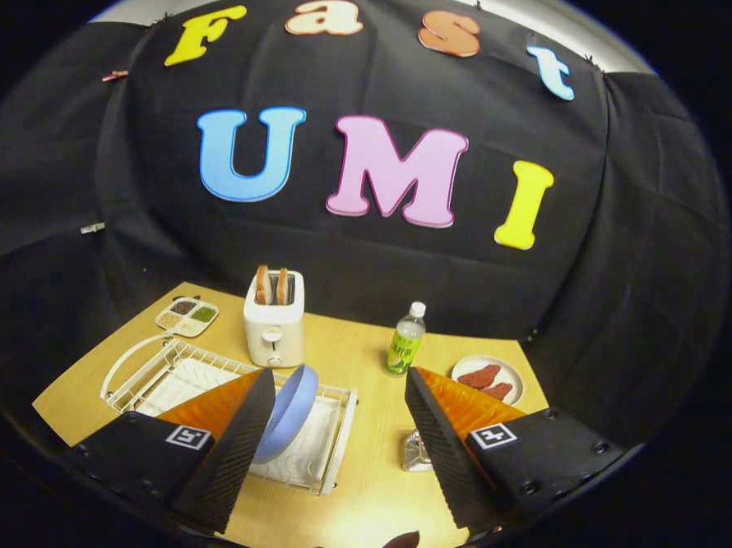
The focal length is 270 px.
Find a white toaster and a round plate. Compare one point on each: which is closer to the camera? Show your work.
White toaster: at (275, 331), depth ≈ 47.5 cm
Round plate: at (475, 361), depth ≈ 59.1 cm
Depths: 47.5 < 59.1
Closer: white toaster
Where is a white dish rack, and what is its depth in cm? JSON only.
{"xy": [183, 370], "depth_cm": 45.0}
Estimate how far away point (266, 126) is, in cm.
61.0
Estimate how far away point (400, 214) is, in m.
0.692
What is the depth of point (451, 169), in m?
0.631
